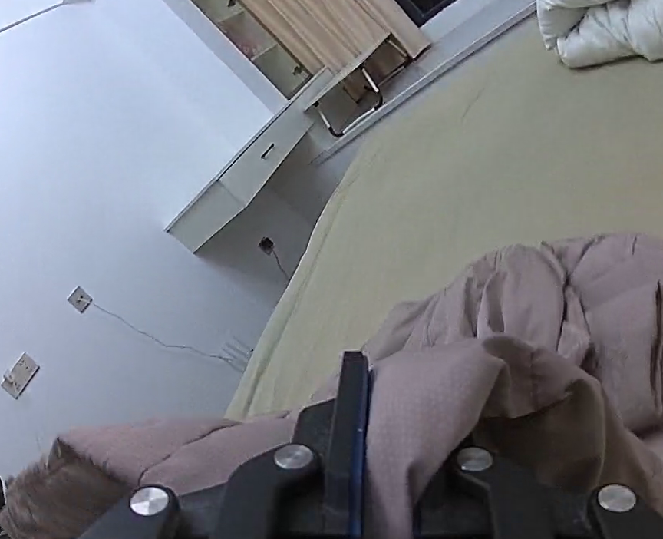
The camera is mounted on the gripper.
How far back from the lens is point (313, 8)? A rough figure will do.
280 centimeters
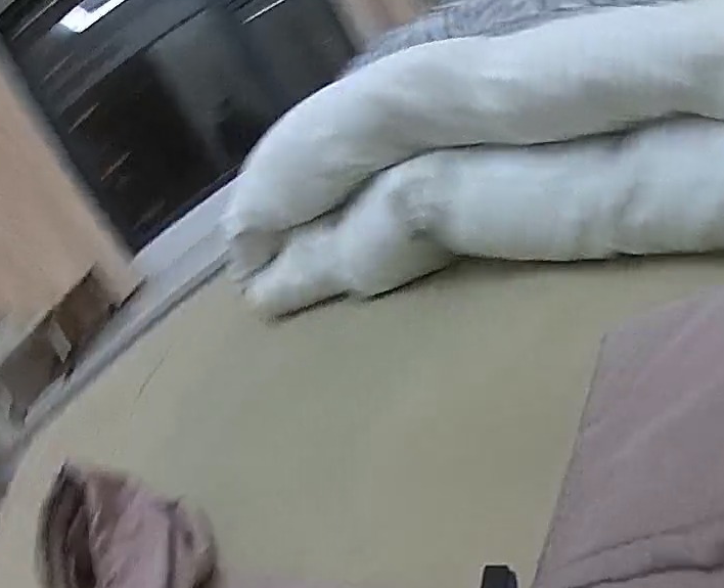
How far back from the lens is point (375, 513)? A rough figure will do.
46 centimeters
